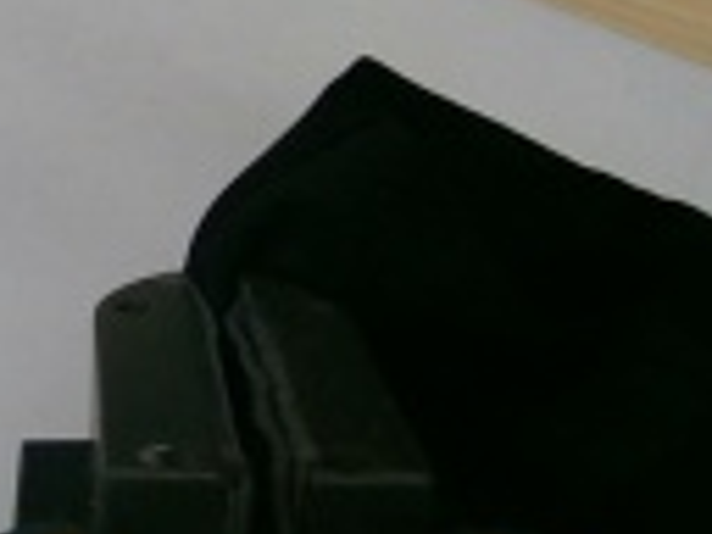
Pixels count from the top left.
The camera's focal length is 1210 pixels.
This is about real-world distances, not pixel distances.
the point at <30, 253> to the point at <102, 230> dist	1.1 cm
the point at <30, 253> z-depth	17.7 cm
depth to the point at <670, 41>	23.4 cm
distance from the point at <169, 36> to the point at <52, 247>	4.6 cm
